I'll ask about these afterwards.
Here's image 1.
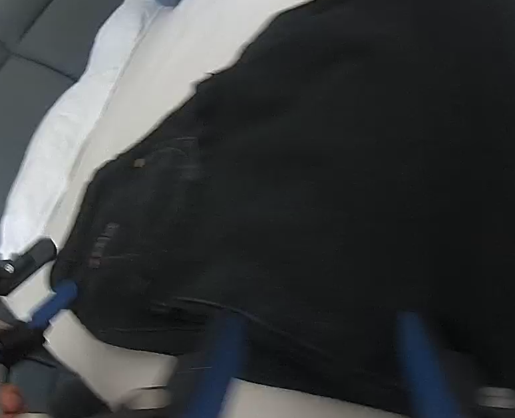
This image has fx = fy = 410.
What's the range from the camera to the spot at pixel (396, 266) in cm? It's roughly 14.7 cm from the lens.
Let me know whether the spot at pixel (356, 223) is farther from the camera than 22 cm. No.
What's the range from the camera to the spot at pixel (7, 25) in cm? It's roughly 148.8 cm from the lens.
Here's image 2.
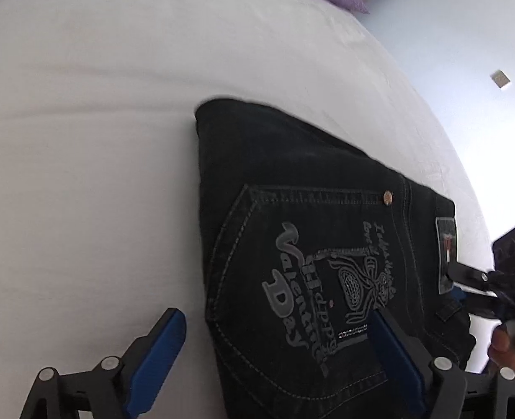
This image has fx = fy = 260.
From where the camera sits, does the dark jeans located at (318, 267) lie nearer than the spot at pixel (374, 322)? No.
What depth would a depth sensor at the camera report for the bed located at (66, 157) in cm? 13.4 cm or so.
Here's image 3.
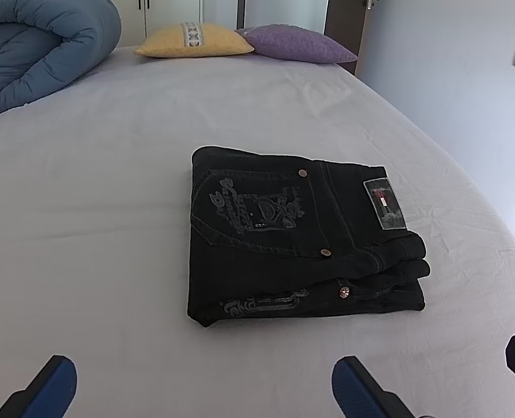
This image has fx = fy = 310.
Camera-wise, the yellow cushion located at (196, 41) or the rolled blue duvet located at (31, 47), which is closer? It looks like the rolled blue duvet is nearer.
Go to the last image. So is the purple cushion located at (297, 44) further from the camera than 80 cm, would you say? Yes.
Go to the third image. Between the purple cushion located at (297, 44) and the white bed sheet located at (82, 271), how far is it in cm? roughly 125.9 cm
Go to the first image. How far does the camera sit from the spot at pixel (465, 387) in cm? 7.5 cm from the camera.
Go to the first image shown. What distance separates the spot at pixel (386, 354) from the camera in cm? Somewhere near 13.5 cm.
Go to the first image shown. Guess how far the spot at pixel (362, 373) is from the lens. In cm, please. That's 13.8 cm.
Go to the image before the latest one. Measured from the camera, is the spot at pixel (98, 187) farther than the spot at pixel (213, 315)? Yes.
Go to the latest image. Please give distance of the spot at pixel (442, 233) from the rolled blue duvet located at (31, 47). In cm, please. I'd say 117.0 cm.
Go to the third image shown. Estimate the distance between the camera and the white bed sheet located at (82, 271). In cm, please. Its depth is about 26.5 cm.
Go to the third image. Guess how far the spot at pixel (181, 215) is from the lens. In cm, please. 35.4 cm, roughly.
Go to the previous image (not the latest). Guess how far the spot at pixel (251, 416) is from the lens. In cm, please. It's roughly 9.2 cm from the lens.
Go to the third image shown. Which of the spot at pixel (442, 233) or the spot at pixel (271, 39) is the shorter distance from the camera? the spot at pixel (442, 233)
